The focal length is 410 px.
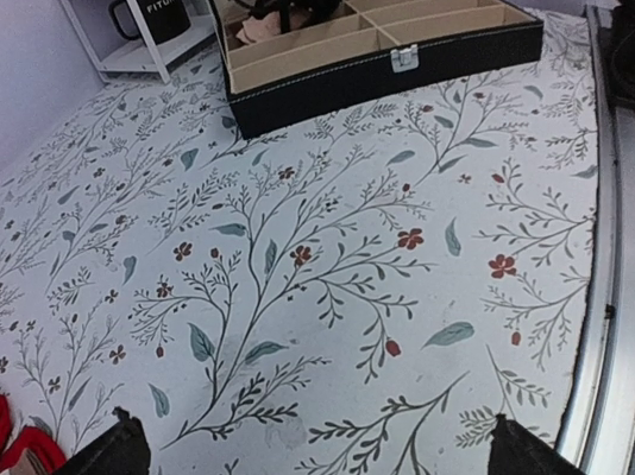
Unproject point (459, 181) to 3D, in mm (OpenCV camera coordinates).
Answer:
(105, -42, 285)

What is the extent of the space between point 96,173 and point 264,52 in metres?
0.23

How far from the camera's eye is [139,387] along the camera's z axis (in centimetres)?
23.1

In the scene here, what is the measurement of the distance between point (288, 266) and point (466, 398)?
5.53 inches

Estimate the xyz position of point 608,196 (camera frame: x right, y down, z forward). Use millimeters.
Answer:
(214, -31, 245)

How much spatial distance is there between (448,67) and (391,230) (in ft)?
0.67

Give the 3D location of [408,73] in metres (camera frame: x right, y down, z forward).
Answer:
(0.086, -0.156, 0.357)

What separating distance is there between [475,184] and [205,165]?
0.24 m

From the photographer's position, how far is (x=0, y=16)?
42.2 centimetres

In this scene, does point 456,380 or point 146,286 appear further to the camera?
point 146,286

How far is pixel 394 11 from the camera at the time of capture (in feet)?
1.38

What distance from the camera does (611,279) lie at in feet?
0.68

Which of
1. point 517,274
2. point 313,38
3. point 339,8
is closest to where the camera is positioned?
point 517,274

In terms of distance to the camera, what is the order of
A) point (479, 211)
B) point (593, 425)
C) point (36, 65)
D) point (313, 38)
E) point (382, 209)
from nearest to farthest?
point (593, 425) < point (479, 211) < point (382, 209) < point (313, 38) < point (36, 65)

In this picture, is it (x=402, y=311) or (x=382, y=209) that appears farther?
(x=382, y=209)

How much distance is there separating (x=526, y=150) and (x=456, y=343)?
0.18 meters

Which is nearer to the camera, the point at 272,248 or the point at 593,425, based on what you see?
the point at 593,425

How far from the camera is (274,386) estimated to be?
21.6cm

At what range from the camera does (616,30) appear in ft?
1.02

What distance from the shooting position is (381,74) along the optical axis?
35.3 cm

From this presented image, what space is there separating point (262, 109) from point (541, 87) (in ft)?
0.90

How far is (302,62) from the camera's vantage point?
383 millimetres

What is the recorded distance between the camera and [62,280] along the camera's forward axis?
31.1cm
